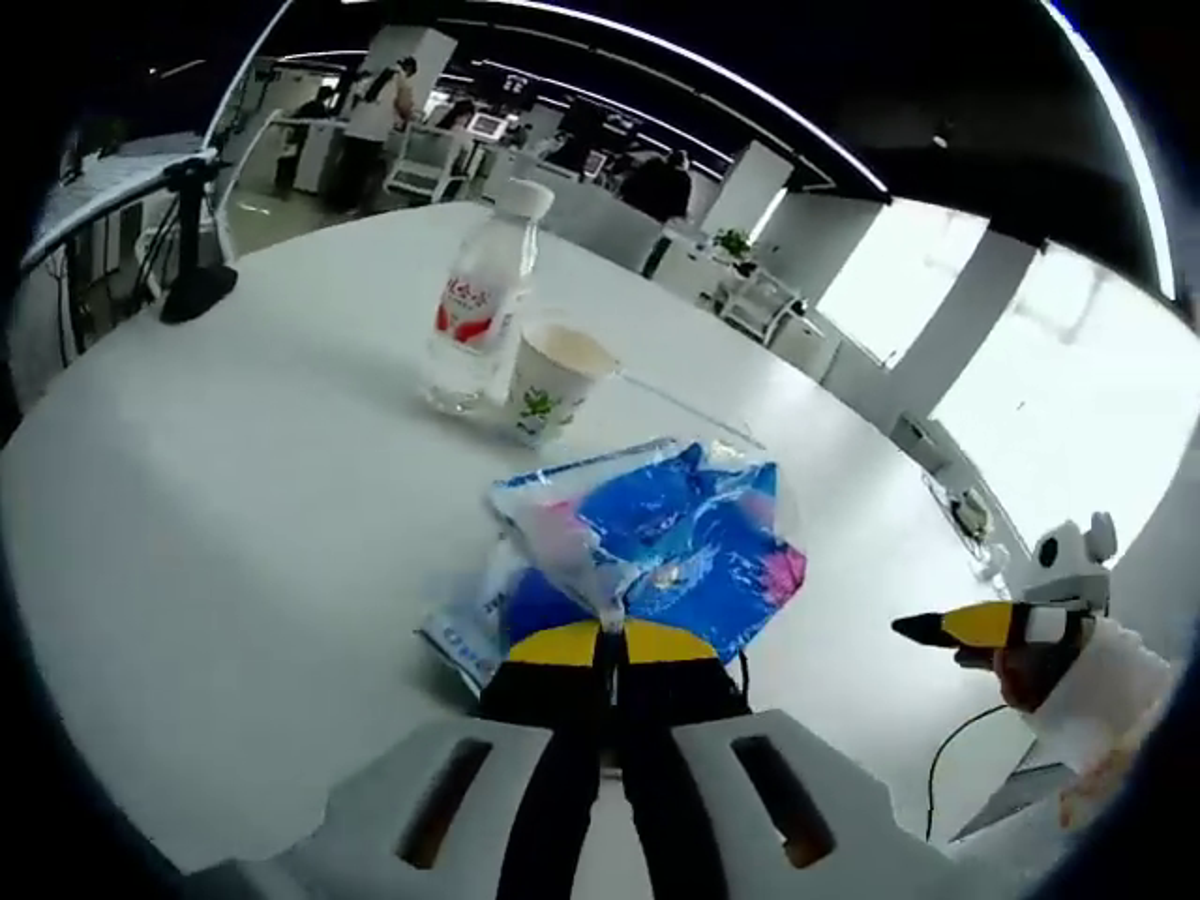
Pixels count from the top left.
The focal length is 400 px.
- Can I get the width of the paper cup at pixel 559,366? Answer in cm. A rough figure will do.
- 6 centimetres
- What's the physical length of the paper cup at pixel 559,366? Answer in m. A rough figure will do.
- 0.09 metres
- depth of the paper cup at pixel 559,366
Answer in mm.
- 253 millimetres
